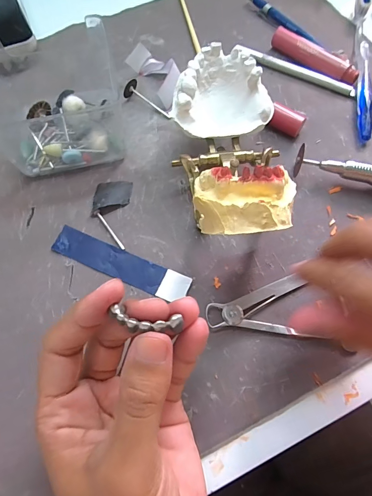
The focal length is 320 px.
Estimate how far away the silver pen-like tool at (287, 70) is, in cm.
29.7
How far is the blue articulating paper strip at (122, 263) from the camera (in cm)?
23.0
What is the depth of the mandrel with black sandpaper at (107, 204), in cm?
24.4
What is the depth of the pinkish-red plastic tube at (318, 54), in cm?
29.9
